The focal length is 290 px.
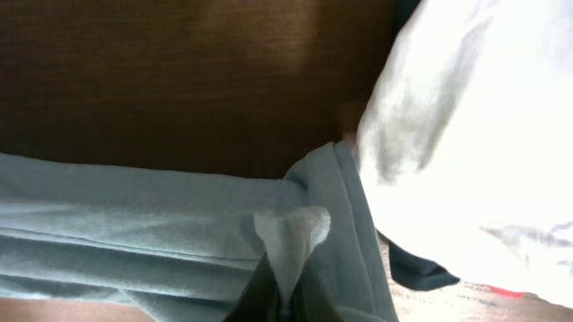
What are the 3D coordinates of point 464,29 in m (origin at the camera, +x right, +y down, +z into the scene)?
(0.064, -0.047, 0.102)

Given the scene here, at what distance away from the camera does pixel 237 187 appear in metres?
0.20

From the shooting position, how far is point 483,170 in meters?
0.12

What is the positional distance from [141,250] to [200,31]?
0.492ft

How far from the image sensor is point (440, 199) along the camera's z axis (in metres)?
0.13

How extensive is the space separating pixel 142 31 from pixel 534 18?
20.2 centimetres

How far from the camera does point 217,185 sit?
0.21 meters

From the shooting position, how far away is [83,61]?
0.654 ft

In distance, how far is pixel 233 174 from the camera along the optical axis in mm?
217

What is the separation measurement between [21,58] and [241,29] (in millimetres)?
161

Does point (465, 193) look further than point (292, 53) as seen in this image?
No

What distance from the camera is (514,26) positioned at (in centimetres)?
9.9

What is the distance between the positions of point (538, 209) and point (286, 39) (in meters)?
0.16

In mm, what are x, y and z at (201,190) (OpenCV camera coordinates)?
(-58, 22, 205)

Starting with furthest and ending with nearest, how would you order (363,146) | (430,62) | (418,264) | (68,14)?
(68,14) > (418,264) > (363,146) > (430,62)

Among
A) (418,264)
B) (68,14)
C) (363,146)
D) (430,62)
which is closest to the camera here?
(430,62)

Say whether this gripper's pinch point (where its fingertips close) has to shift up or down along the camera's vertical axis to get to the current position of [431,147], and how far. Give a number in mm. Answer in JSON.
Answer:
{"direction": "up", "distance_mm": 40}

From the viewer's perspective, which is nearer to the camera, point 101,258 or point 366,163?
point 366,163

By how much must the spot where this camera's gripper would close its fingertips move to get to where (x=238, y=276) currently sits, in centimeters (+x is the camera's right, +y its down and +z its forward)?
(-2.9, 4.1, 9.3)

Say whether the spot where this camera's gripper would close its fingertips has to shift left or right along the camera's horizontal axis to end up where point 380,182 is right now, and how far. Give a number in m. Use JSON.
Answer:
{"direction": "right", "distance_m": 0.046}

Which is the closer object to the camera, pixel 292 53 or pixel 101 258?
pixel 292 53

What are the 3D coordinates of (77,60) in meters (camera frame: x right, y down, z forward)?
(-0.143, -0.069, 0.200)

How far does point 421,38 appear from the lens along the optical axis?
109 mm

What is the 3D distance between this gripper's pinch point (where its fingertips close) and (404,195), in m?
0.07

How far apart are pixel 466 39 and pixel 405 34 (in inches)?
0.82

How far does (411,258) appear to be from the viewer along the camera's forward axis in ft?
0.55

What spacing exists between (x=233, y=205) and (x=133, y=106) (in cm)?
10.1
